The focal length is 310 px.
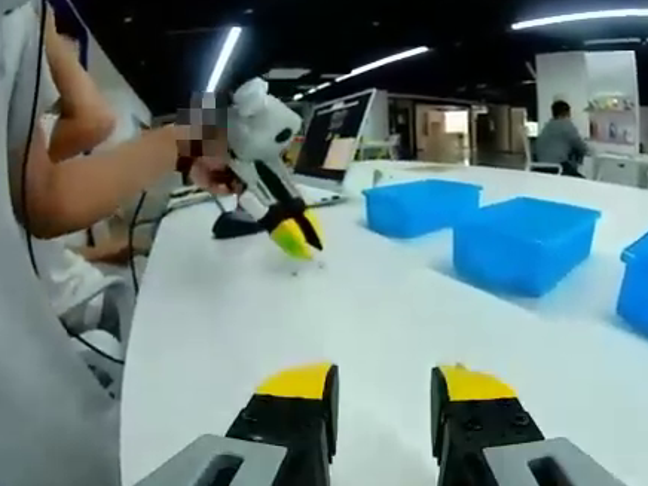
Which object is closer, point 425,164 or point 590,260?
point 590,260

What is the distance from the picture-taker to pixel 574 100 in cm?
305.7

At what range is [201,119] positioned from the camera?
0.32 m

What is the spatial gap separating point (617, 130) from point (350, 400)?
405.1 centimetres

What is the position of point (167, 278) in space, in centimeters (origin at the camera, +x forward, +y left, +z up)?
(36.0, 20.0, -4.7)

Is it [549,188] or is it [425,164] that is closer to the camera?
[549,188]

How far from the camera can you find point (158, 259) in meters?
0.43

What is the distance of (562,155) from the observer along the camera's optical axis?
1.98m

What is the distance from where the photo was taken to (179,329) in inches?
9.81

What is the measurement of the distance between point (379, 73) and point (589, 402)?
16.518 ft

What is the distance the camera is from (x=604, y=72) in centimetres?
214.0

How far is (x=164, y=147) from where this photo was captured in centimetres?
31.9

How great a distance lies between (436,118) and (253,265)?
14.630 ft

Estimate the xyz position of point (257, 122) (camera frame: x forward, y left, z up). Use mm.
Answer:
(317, 75, 127)

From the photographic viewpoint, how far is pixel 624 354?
5.01 inches

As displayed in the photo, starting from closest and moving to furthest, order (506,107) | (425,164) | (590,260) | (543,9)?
(590,260) < (425,164) < (543,9) < (506,107)

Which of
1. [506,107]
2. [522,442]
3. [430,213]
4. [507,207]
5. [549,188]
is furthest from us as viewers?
[506,107]

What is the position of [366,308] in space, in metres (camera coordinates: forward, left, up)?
(0.261, -0.035, -0.056)

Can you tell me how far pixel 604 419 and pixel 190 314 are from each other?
322mm

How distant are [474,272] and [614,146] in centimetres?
382.7

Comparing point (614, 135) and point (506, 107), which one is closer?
point (614, 135)

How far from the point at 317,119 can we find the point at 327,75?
14.562ft

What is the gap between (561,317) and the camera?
190mm
